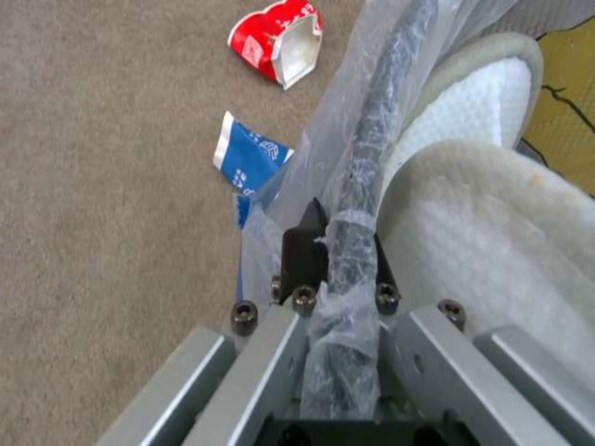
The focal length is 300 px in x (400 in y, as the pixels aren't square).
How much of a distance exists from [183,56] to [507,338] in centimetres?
51.7

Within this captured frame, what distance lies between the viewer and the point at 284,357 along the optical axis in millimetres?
81

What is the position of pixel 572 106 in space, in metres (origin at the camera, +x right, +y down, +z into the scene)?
(0.158, -0.051, 0.174)

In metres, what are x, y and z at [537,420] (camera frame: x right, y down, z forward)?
(0.048, 0.029, 0.060)

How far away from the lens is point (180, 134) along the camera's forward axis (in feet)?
1.426

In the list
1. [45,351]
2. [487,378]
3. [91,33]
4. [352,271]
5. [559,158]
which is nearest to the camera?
[487,378]

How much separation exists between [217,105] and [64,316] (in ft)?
0.940

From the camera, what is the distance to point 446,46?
0.134 metres

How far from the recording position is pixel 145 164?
16.03 inches

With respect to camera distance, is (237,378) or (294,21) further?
(294,21)

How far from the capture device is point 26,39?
435 millimetres

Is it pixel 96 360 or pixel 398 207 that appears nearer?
pixel 398 207

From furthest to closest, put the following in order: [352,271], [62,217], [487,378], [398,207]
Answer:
1. [62,217]
2. [398,207]
3. [352,271]
4. [487,378]

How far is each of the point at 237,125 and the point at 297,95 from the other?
144 millimetres

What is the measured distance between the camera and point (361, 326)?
0.094 metres

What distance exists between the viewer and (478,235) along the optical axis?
13.0 centimetres

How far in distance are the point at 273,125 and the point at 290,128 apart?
0.027 metres

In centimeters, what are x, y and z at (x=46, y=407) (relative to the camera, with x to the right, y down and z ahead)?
(-25.9, 14.1, 30.4)

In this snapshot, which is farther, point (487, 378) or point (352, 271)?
point (352, 271)

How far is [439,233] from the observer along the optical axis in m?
0.146

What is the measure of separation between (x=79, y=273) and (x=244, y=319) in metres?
0.348

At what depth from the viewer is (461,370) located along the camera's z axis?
71 mm

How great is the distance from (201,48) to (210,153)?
15.2 centimetres
